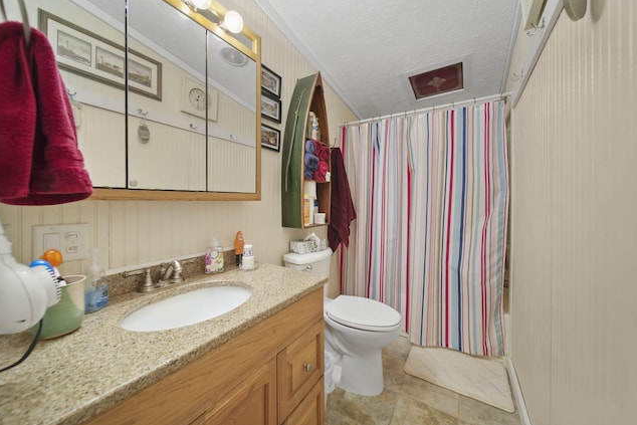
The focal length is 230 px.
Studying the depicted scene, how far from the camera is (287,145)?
1455mm

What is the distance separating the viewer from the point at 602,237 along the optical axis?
0.53 meters

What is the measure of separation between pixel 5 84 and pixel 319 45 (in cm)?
164

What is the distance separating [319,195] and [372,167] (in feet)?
2.02

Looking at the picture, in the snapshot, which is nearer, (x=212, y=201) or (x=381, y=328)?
(x=212, y=201)

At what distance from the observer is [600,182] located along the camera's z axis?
54 centimetres

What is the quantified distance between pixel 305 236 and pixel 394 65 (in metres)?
1.47

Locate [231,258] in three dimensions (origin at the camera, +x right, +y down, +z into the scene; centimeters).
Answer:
(-43, 23, 114)

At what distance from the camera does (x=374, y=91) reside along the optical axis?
213 centimetres

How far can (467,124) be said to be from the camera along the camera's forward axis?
65.7 inches

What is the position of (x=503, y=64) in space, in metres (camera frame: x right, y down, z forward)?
(1.40, -1.12, 1.74)

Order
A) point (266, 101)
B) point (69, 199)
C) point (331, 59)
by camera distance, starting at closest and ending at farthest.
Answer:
point (69, 199) → point (266, 101) → point (331, 59)

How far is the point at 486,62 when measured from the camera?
172 cm

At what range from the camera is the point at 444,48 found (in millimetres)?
1586

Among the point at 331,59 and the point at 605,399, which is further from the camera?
the point at 331,59

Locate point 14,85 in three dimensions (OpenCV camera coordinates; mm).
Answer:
(-516, -215, 386)

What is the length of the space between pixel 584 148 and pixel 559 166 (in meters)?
0.20

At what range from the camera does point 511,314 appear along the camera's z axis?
60.9 inches

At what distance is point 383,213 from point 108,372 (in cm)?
184

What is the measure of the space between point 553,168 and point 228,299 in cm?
132

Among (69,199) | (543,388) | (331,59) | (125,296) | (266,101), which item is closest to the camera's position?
(69,199)

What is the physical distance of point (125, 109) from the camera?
2.43ft

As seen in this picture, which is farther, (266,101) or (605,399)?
(266,101)
